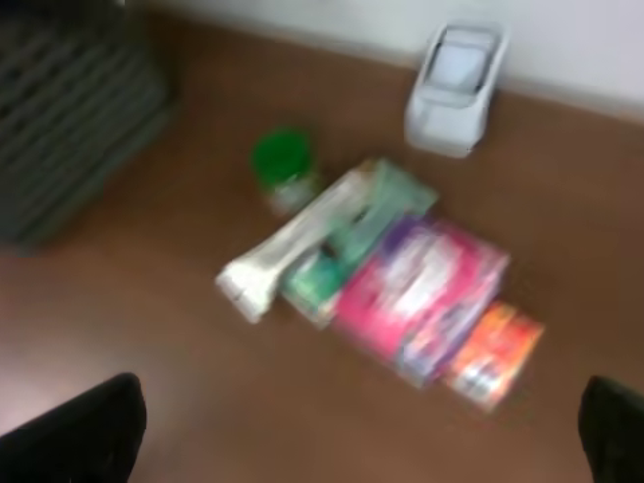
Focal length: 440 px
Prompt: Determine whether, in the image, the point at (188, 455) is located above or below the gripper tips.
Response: below

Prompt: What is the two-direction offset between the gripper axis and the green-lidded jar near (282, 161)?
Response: 8.8cm to the left / 5.4cm down

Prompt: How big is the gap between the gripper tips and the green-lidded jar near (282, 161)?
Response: 43.1cm

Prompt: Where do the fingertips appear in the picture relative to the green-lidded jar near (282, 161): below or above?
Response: below

